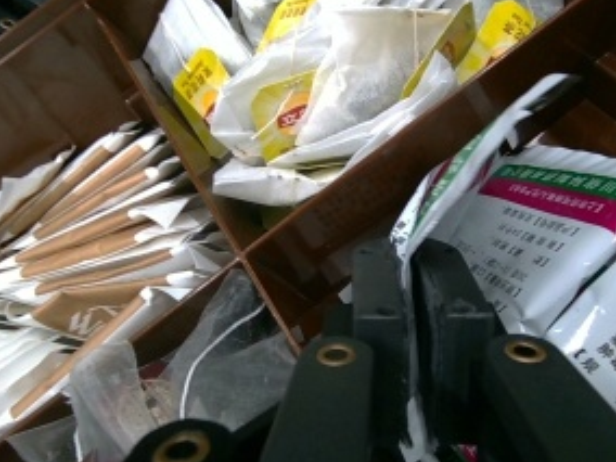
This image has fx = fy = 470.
Tell me how far into the scene the spot at (x=599, y=259) sits, measured from the camera.
As far as I can tell, the spot at (x=599, y=259) is 0.085 m from the camera.
Checking: how far is the spot at (x=107, y=376) from my camera right now?
From where the picture was taken, the spot at (x=107, y=376) is about 0.117 m away.
does the spot at (x=257, y=16) sit further than 0.4 m away from the lens
Nope.
Camera distance of the spot at (x=7, y=211)?
From the viewpoint of this photo, the spot at (x=7, y=211) is 0.168 m away.
Depth to the spot at (x=265, y=348), please.
From where the picture was taken, the spot at (x=265, y=348) is about 0.104 m away.
Depth to the spot at (x=157, y=322), please.
The camera depth at the spot at (x=157, y=322) is 0.120 m.
Between the spot at (x=7, y=211) and the spot at (x=599, y=259), how far is it?
A string stretched from the spot at (x=599, y=259) to the spot at (x=7, y=211) would measure 0.176 m.
